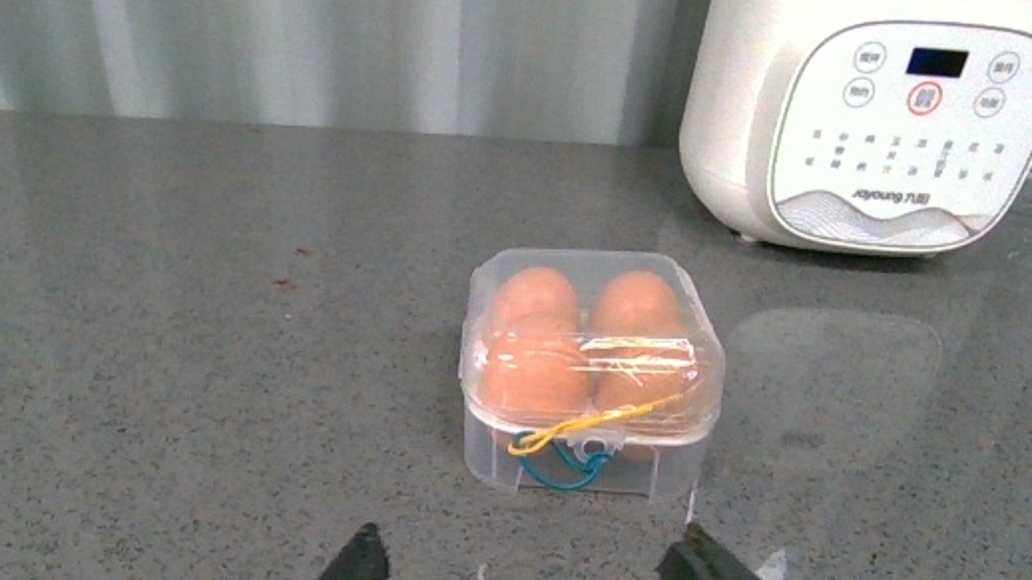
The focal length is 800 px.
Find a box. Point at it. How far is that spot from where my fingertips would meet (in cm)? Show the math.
Where the fingertips would meet: pixel (518, 553), depth ~ 10.2 cm
Box: pixel (590, 351), depth ~ 30.1 cm
Ahead = object depth - fingertip depth = 30.1 - 10.2 = 19.9 cm
Right of the fingertips ~ 4.5 cm
Down from the fingertips ~ -3.4 cm
Distance = sqrt(ahead**2 + right**2 + down**2) = sqrt(19.9**2 + 4.5**2 + (-3.4)**2) = 20.7 cm
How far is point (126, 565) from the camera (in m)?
0.28
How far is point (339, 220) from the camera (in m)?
0.55
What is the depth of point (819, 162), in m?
0.47
